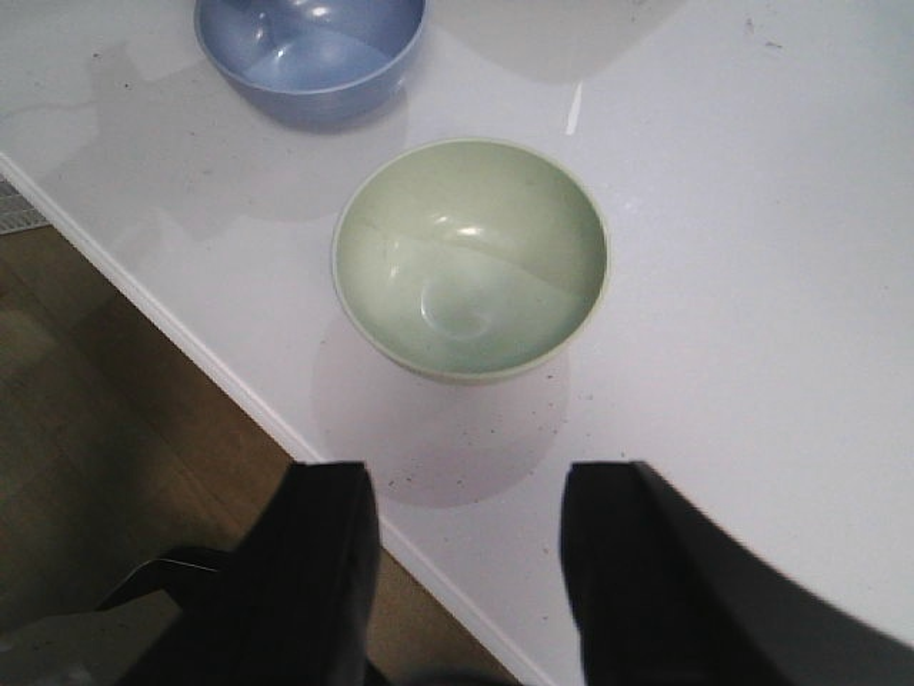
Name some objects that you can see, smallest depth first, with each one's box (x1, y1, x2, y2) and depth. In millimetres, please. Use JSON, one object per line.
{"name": "light green bowl", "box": [333, 139, 608, 382], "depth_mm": 383}
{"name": "blue bowl", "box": [196, 0, 426, 124], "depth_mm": 470}

